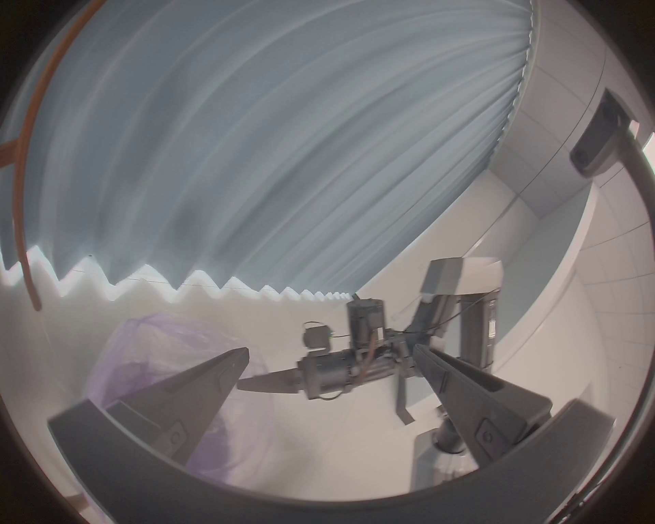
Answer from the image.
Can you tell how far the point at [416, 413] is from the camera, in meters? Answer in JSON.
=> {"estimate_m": 0.916}
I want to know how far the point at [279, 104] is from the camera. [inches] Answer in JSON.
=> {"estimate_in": 12.4}
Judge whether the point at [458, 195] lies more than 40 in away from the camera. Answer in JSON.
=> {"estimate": true}
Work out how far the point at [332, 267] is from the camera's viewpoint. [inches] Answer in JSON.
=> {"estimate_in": 48.8}
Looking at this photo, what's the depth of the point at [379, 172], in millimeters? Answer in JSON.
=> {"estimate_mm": 684}
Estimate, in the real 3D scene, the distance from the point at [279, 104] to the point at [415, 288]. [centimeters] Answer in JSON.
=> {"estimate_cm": 222.6}
